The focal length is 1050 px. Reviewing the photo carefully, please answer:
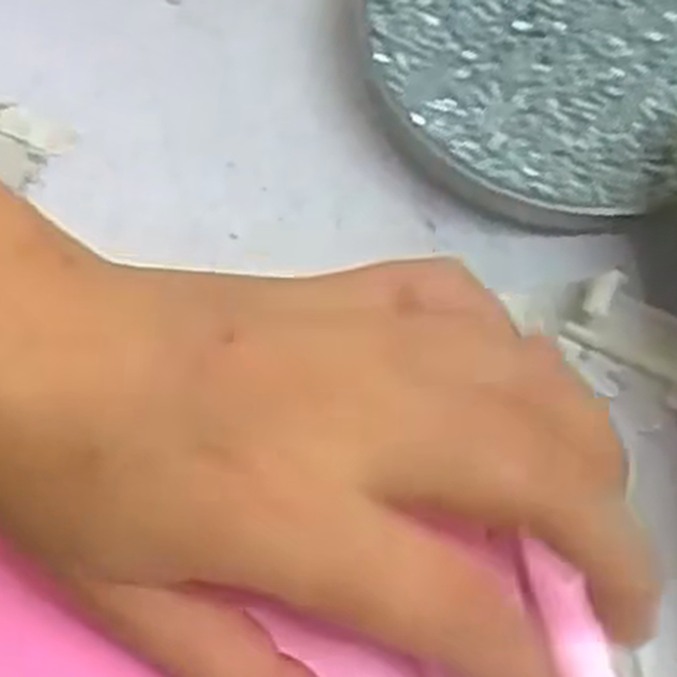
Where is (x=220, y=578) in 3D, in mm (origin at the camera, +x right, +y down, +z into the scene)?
(-22, 44, 190)

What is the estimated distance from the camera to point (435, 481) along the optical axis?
7.59 inches

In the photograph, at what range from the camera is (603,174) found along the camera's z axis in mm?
326

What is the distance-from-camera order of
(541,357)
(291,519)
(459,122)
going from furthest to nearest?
(459,122), (541,357), (291,519)

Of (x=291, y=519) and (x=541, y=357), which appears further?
(x=541, y=357)

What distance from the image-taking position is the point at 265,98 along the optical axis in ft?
1.13

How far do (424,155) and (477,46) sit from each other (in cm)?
4.0

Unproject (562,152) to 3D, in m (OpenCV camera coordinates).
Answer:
(0.065, -0.054, 0.330)

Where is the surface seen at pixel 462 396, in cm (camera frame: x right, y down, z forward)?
(2.3, 1.1, 20.2)

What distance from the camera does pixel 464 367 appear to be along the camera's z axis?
20.7 cm

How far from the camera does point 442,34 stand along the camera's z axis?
0.34 metres

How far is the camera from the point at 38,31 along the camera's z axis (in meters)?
0.35

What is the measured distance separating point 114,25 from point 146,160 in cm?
5.0

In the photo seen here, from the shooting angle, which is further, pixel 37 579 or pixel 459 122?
pixel 459 122

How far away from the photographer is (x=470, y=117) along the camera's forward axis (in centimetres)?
33.3

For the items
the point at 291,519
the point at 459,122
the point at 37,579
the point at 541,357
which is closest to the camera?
the point at 291,519

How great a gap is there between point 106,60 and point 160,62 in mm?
18

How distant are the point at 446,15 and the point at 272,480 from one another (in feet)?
0.66

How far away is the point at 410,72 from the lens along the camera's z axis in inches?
13.17

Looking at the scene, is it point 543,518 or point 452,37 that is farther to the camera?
point 452,37

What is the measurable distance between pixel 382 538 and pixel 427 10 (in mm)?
202

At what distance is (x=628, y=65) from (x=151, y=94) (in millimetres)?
146

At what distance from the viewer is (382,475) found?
19.1 cm
